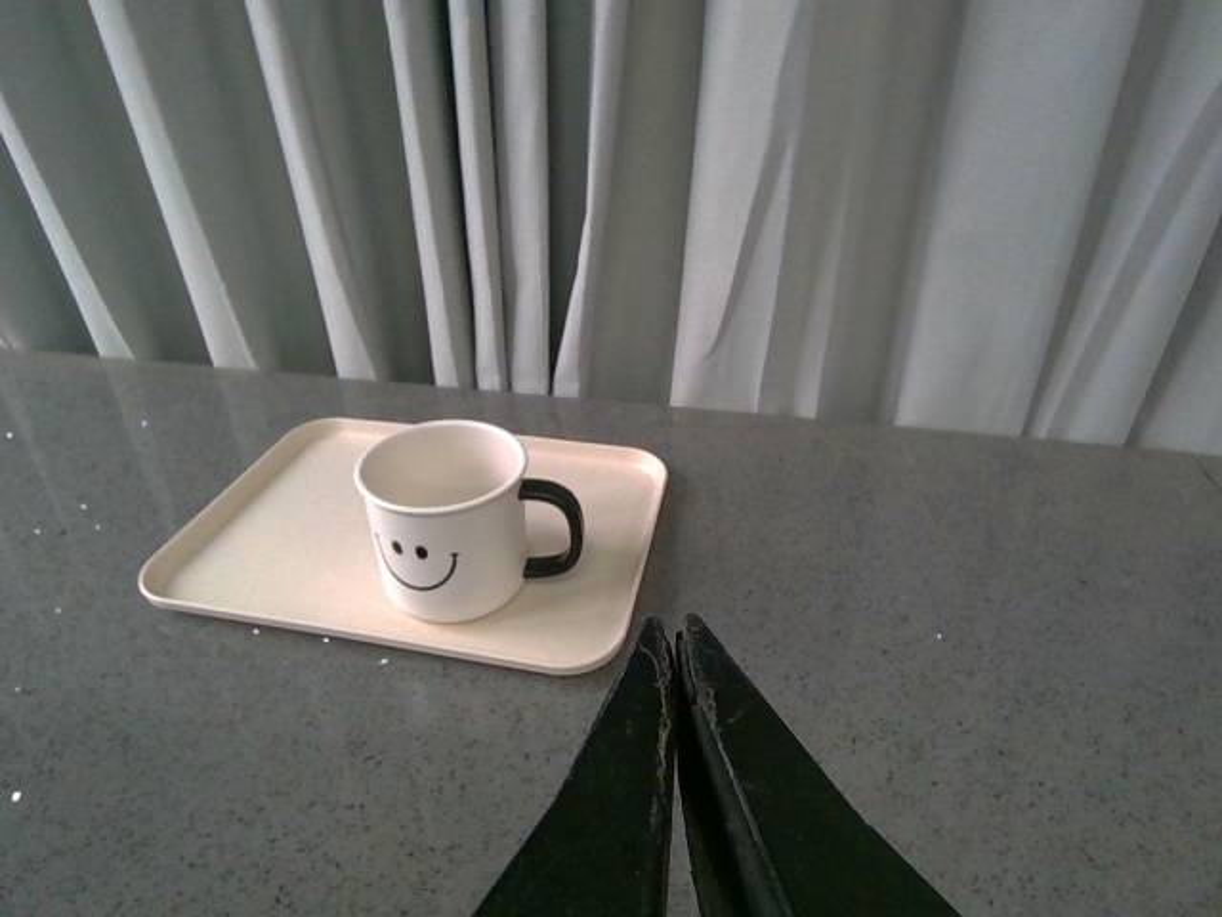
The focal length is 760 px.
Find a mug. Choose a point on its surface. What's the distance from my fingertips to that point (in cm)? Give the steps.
Where the fingertips would meet: at (671, 638), depth: about 10.0 cm
Mug: at (443, 486), depth: about 47.6 cm
Forward = object depth - fingertip depth = 47.6 - 10.0 = 37.6 cm
Right of the fingertips: about -11.3 cm
Down from the fingertips: about -1.1 cm
Total distance = sqrt(forward^2 + right^2 + down^2) = sqrt(37.6^2 + (-11.3)^2 + (-1.1)^2) = 39.3 cm
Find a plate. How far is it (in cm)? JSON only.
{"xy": [277, 554], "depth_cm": 49.3}
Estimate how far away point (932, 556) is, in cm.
49.2
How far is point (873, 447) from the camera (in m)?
0.607
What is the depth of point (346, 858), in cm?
32.1
